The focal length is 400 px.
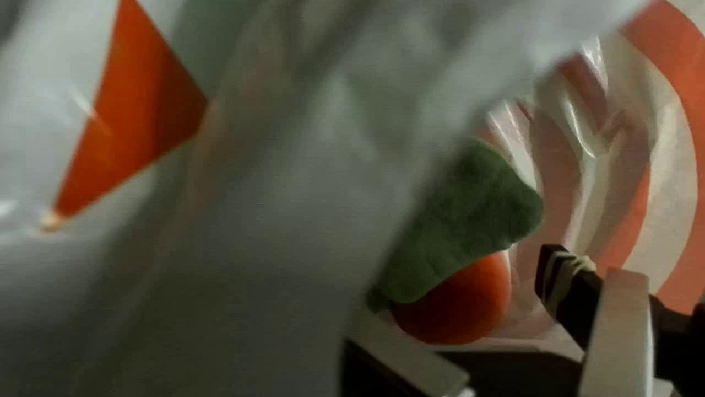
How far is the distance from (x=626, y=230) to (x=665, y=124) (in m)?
0.06

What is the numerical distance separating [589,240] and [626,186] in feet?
0.12

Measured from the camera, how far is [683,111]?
212 mm

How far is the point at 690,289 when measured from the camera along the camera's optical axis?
0.782 ft

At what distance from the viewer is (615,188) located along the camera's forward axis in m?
0.23

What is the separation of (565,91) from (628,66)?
0.03 m

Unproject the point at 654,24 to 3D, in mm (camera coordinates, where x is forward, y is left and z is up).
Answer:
(202, -150, 88)

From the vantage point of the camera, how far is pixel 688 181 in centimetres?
22.2

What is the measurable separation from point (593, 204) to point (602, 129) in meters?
0.04

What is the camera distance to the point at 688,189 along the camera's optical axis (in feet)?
0.73

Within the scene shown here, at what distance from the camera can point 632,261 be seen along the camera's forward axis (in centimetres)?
23.9

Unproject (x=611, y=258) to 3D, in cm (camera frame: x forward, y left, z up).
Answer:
(24.0, -15.2, -3.5)

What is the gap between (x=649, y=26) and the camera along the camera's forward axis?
0.666ft

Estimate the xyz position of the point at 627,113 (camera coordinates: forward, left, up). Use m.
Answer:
(0.216, -0.146, 0.046)

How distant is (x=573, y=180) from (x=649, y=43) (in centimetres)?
7.7

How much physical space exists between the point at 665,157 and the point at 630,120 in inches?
1.14

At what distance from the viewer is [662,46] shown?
0.20m

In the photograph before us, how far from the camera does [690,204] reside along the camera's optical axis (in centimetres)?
22.6
